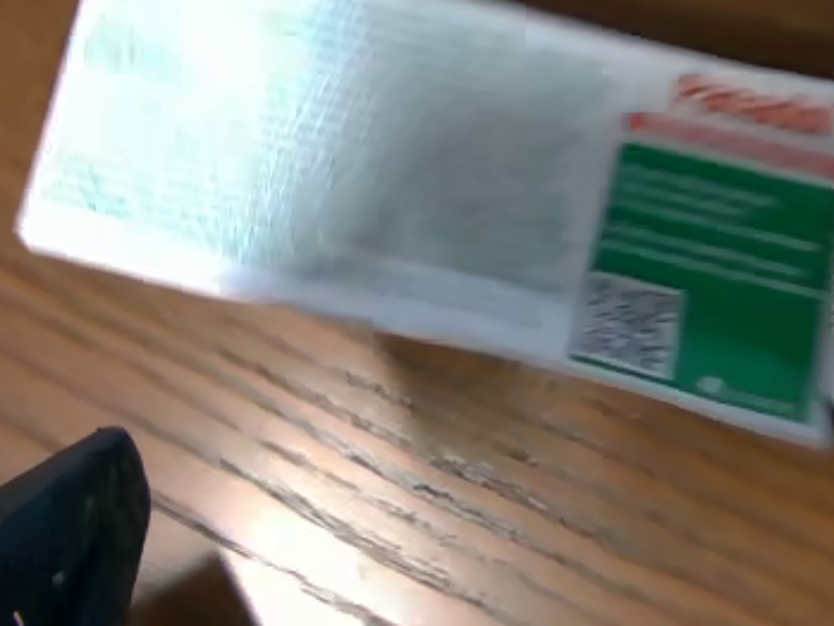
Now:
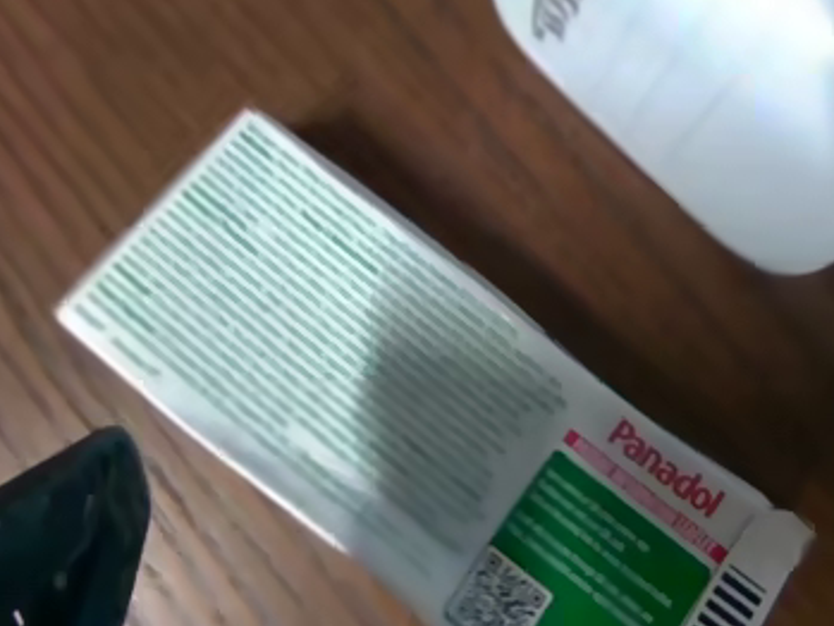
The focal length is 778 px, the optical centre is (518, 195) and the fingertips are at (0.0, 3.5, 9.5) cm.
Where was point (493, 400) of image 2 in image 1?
[532, 118]
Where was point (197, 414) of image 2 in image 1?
[219, 268]
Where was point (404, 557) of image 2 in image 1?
[507, 320]
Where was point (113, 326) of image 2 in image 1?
[86, 218]
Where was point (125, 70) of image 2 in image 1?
out of view
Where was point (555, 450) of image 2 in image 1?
[622, 142]
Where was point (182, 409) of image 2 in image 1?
[202, 270]
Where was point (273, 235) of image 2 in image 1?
[206, 43]
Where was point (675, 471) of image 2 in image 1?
[768, 104]
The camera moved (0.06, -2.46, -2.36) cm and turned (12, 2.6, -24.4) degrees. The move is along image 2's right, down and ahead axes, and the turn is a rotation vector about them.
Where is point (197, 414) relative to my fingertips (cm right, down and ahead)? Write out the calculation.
Same point in image 1: (219, 268)
Lens distortion: small
With the camera's turn undone = (219, 268) rotated by (-12, -2.6, 24.4) degrees = (132, 289)
Parallax in y = 289 − 414 = -125 px
Pixels from centre = 289 − 195 = 94 px
Depth = (focal length × move down − pixels from centre × move ahead) ÷ parallax = (778 × (-2.46) − 94 × (-2.36)) ÷ (-125) = (-1913.88 − (-221.84)) ÷ (-125) = -1692.04 ÷ (-125) = 13.5 cm
Right of the camera = (x − centre x) × depth ÷ focal length = (197 − 518) × 13.5 ÷ 778 = -5.6 cm
Down from the camera = (y − centre y) × depth ÷ focal length = (414 − 195) × 13.5 ÷ 778 = 3.8 cm
From the fingertips = (right, down, depth) − fingertips = (-5.6, 3.8, 13.5) − (0.0, 3.5, 9.5) = (-5.6, 0.3, 4.0) cm
Between the fingers? no
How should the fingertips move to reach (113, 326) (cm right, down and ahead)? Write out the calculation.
Same point in image 1: (86, 218)
Lens distortion: small
With the camera's turn undone = (86, 218) rotated by (-12, -2.6, 24.4) degrees = (34, 186)
Parallax in y = 186 − 326 = -140 px
Pixels from centre = 186 − 195 = -9 px
Depth = (focal length × move down − pixels from centre × move ahead) ÷ parallax = (778 × (-2.46) − (-9) × (-2.36)) ÷ (-140) = (-1913.88 − 21.24) ÷ (-140) = -1935.12 ÷ (-140) = 13.8 cm
Right of the camera = (x − centre x) × depth ÷ focal length = (113 − 518) × 13.8 ÷ 778 = -7.2 cm
Down from the camera = (y − centre y) × depth ÷ focal length = (326 − 195) × 13.8 ÷ 778 = 2.3 cm
From the fingertips = (right, down, depth) − fingertips = (-7.2, 2.3, 13.8) − (0.0, 3.5, 9.5) = (-7.2, -1.2, 4.3) cm
Between the fingers? no
